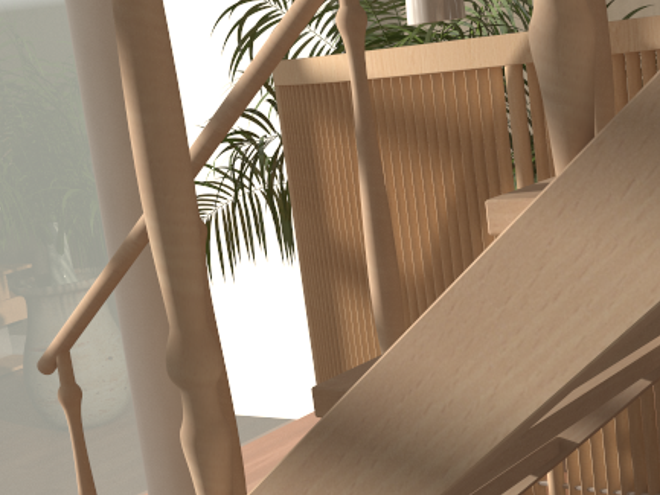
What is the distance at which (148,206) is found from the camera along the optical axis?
1253 millimetres

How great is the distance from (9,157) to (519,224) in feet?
13.4

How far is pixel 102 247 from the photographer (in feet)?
17.2

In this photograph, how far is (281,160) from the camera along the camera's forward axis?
4691mm

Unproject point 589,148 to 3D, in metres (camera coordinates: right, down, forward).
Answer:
(0.19, -0.07, 0.97)

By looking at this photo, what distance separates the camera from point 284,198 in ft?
15.5

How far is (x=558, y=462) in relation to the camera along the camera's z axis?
2.14 metres

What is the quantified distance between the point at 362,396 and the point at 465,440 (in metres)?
0.10

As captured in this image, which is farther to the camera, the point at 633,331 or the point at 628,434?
the point at 628,434

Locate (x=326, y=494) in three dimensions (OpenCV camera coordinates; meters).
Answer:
(0.00, 0.22, 1.19)

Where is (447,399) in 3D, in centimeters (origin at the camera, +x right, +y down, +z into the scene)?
(10, 12, 109)

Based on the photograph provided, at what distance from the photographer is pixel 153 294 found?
9.80ft

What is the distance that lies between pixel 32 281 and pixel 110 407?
62 centimetres

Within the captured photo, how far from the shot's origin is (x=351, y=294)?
2668 millimetres

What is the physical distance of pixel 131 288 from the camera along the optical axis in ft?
9.83

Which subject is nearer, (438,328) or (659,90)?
(659,90)

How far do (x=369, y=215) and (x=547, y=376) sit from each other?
48.9 inches

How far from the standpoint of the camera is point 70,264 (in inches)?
201

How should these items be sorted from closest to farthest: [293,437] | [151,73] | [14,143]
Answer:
[151,73], [14,143], [293,437]

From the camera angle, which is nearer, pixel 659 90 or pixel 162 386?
pixel 659 90

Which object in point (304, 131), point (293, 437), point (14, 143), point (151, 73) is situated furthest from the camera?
point (293, 437)

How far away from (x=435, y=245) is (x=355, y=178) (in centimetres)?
23

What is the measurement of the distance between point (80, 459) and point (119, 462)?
8.19 feet
